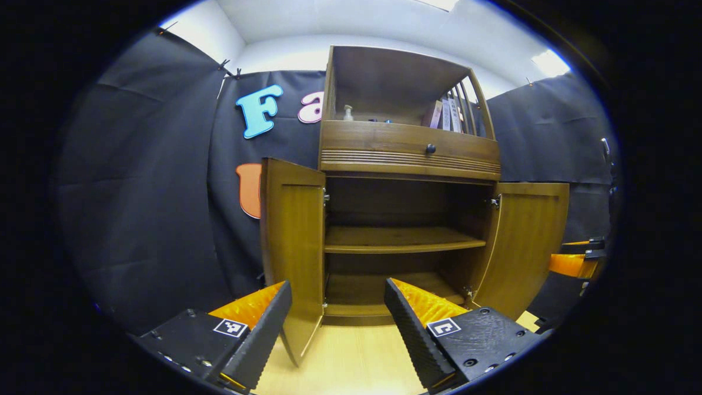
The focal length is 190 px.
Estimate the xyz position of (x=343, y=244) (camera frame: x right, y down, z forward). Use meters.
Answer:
(-0.020, 0.138, 0.475)

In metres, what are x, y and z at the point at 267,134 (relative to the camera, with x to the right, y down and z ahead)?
(-0.399, -0.351, 0.802)

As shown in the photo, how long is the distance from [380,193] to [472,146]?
42.3 centimetres

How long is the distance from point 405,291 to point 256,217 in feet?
2.77

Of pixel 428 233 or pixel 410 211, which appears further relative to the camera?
pixel 410 211

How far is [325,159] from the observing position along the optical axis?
422 millimetres

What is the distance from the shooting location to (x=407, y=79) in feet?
2.05

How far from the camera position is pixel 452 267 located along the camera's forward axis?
641 millimetres

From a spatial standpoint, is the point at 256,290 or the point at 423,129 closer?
the point at 423,129

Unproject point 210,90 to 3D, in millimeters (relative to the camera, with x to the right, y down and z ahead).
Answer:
(-737, -658, 625)

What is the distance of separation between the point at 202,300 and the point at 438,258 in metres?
1.18

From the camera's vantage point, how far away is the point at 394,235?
57.7cm

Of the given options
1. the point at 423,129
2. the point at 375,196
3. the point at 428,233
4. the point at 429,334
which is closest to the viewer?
the point at 429,334

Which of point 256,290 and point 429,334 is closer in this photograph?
point 429,334

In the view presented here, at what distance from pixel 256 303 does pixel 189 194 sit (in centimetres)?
83.9

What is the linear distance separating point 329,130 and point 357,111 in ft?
1.59

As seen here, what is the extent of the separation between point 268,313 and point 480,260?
63.0cm

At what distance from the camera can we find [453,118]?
62.4cm

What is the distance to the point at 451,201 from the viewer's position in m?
0.72

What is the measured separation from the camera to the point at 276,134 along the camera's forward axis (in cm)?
81.1

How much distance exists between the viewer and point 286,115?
32.04 inches

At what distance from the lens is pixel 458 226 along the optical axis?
648 mm

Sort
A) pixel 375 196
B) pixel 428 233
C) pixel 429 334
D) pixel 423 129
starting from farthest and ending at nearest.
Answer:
pixel 375 196, pixel 428 233, pixel 423 129, pixel 429 334
